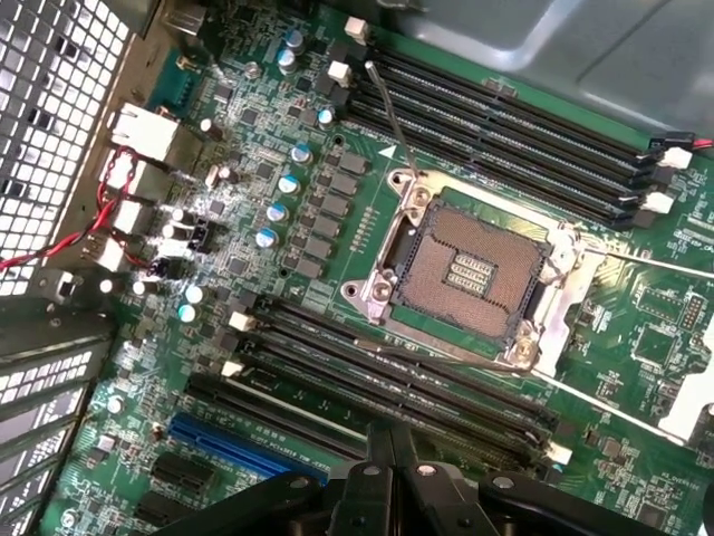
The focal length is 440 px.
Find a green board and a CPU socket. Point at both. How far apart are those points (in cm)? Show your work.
Green board: pixel (638, 343), depth ≈ 20.1 cm
CPU socket: pixel (502, 285), depth ≈ 20.1 cm
Gap across the image ≈ 6.9 cm
Depth gap = 20.1 − 20.1 = 0.0 cm
Straight-line distance = √(gap across the image² + depth gap²) = √(6.9² + 0.0²) = 6.9 cm
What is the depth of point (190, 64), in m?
0.203
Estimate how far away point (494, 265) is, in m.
0.200
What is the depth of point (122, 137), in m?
0.177
